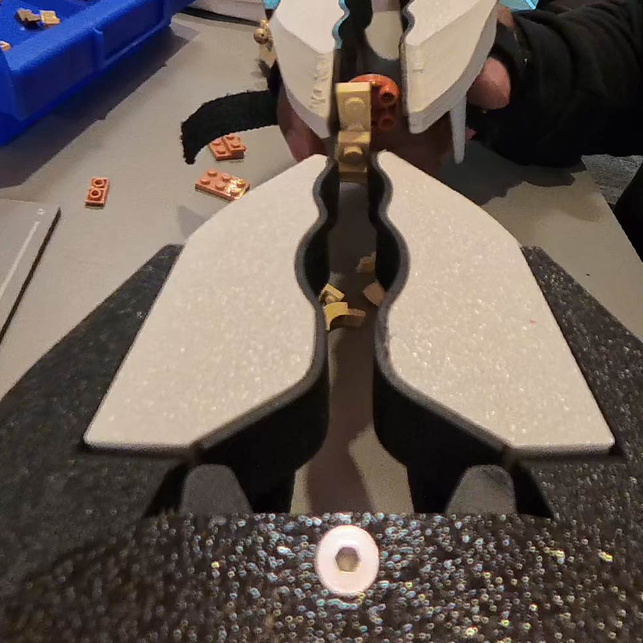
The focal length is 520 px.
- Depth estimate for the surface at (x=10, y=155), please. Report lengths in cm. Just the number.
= 25.1
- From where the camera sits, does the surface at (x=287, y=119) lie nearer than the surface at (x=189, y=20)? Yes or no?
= Yes
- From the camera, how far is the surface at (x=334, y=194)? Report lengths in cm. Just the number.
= 11.8
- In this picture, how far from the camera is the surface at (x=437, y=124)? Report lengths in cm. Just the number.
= 20.9
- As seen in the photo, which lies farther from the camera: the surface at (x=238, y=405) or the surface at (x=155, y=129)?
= surface at (x=155, y=129)
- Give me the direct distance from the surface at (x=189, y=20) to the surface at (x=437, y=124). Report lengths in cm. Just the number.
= 27.5
